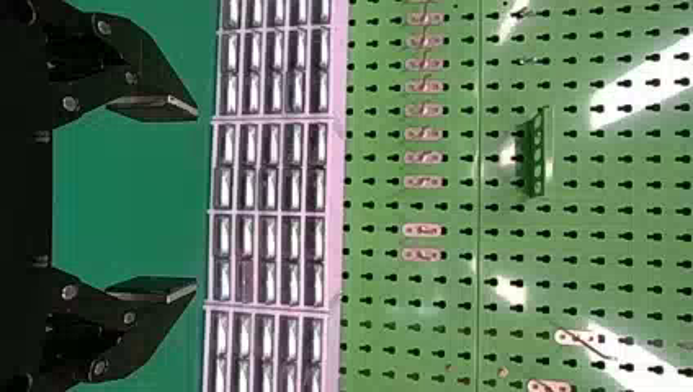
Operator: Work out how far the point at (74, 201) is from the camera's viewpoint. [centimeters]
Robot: 36.8 centimeters.
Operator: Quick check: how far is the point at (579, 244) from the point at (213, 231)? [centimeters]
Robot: 69.1 centimeters.
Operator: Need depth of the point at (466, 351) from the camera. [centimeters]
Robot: 70.2 centimeters.
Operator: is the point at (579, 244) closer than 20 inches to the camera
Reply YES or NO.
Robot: NO.
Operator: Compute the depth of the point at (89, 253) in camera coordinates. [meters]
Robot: 0.387 meters.
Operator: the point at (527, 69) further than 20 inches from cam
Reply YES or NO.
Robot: YES.
